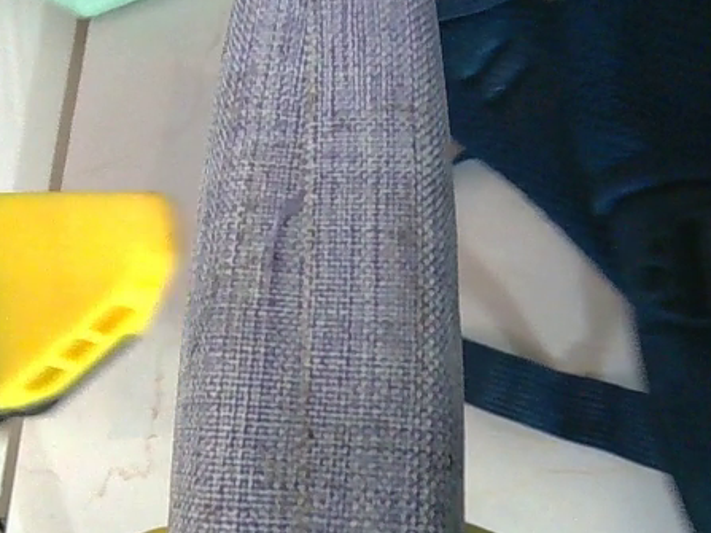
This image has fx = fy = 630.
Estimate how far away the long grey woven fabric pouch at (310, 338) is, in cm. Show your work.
True size ≈ 2.9 cm
Opposite edges: (185, 338), (460, 338)
Apparent size = 460 - 185 = 275 px
Distance = focal length · true size / apparent size = 630 · 2.9 / 275 = 6.6 cm
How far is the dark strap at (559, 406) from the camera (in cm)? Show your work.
True size ≈ 2.3 cm
Opposite edges: (551, 433), (570, 374)
Apparent size = √((570 - 551)² + (433 - 374)²) = 62 px
Distance = focal length · true size / apparent size = 630 · 2.3 / 62 = 23.4 cm
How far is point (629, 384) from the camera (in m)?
0.214
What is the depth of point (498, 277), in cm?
25.0
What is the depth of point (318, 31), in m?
0.072
